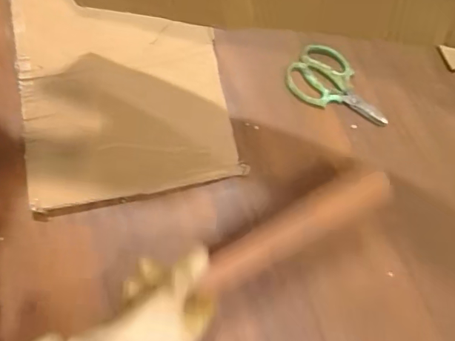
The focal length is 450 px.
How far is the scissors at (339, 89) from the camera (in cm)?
67.7
